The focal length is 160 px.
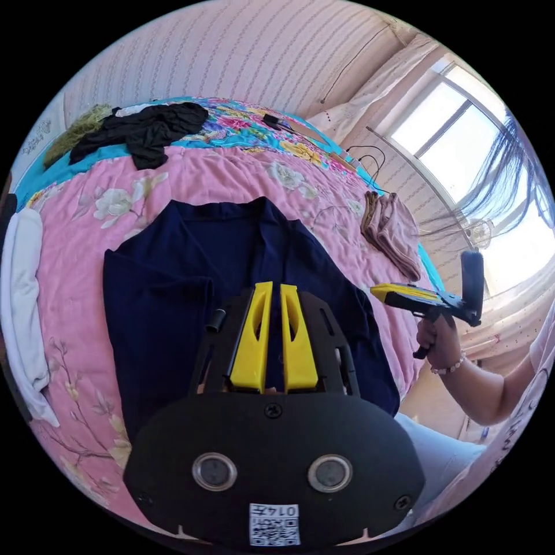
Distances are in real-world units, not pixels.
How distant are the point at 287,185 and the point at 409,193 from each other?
1.598 m

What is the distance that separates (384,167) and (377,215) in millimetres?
1436

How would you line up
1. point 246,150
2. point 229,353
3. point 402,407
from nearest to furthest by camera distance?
point 229,353 < point 402,407 < point 246,150

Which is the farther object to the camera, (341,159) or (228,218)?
(341,159)

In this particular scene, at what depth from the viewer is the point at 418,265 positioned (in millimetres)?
488

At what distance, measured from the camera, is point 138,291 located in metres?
0.180

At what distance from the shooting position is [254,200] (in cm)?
31.5

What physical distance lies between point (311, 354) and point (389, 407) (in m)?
0.395

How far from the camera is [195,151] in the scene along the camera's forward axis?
0.344m

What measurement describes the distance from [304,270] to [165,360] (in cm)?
27.1

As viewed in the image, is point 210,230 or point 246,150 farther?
point 246,150

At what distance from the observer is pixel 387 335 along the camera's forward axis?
34.1cm

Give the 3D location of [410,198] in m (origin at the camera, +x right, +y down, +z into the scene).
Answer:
(1.295, -0.845, 1.176)

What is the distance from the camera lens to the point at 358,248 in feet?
1.447

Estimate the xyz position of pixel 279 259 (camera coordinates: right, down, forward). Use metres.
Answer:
(-0.001, -0.044, 0.294)

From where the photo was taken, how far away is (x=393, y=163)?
3.797ft

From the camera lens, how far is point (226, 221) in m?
0.286

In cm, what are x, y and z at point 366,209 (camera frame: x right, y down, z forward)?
(35.6, -30.3, 57.3)

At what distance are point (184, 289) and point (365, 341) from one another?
13.39 inches

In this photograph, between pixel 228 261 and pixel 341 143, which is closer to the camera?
pixel 228 261

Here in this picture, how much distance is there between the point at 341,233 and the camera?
426mm

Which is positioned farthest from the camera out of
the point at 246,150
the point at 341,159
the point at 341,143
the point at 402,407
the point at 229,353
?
the point at 341,143
